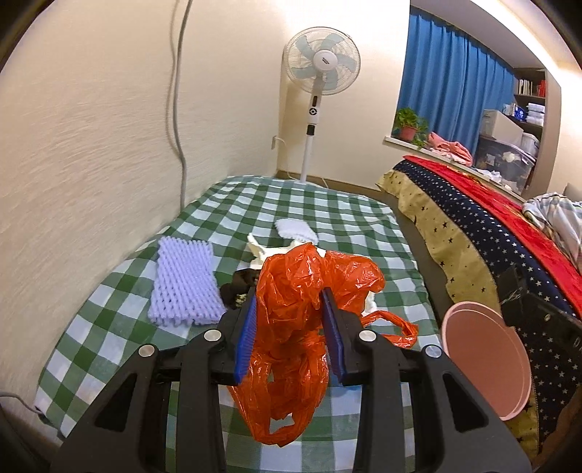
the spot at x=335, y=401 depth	16.6 centimetres
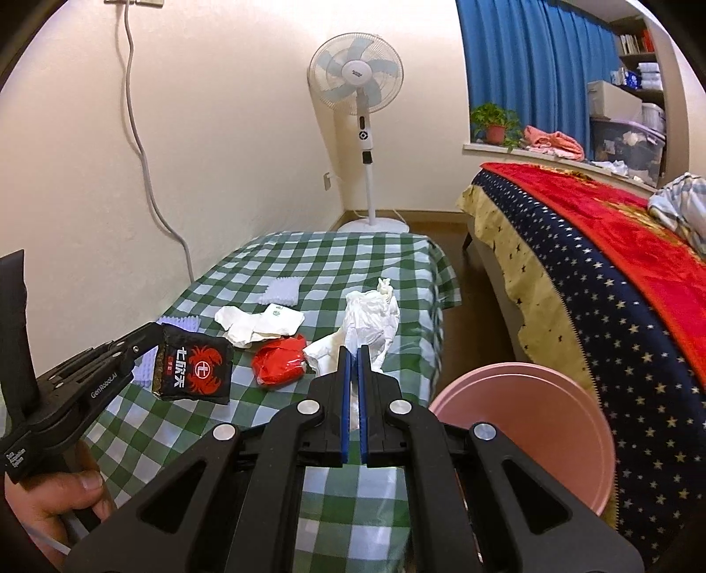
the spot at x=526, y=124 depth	150.3 centimetres
